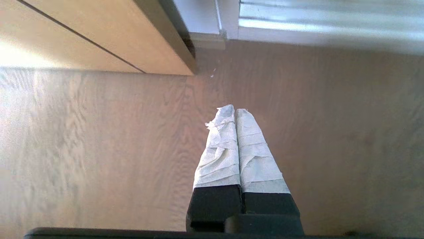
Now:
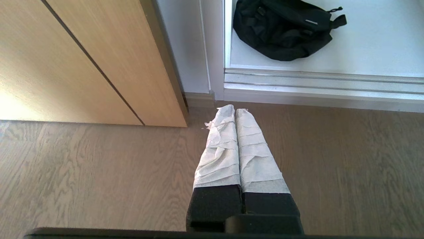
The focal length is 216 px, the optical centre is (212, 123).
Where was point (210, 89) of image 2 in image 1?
[221, 28]
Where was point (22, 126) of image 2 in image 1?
[12, 72]
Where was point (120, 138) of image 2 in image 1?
[120, 88]
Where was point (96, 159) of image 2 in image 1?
[99, 111]
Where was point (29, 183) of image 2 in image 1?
[40, 133]
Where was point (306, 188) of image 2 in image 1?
[322, 146]
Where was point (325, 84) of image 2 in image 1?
[375, 20]
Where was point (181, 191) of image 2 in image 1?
[191, 146]
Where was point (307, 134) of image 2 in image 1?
[335, 85]
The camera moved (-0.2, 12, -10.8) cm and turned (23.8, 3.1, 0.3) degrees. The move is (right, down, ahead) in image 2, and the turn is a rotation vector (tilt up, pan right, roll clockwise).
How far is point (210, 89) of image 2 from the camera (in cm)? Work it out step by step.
In image 1: (221, 28)
Lens distortion: small
With the camera's turn undone = (221, 28) rotated by (-23.8, -3.1, -0.3) degrees = (209, 123)
Parallax in y = 123 - 89 = 34 px
Pixels from centre = 123 - 123 = 0 px
Depth = (focal length * move down - pixels from centre * move ahead) / parallax = (216 * 12 - 0 * (-10.8)) / 34 = (2592 - 0) / 34 = 2592 / 34 = 76.2 cm
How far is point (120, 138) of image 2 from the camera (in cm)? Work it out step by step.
In image 1: (120, 88)
Lens distortion: small
With the camera's turn undone = (120, 88) rotated by (-23.8, -3.1, -0.3) degrees = (104, 180)
Parallax in y = 180 - 138 = 42 px
Pixels from centre = 180 - 123 = 57 px
Depth = (focal length * move down - pixels from centre * move ahead) / parallax = (216 * 12 - 57 * (-10.8)) / 42 = (2592 - (-615.6)) / 42 = 3207.6 / 42 = 76.4 cm
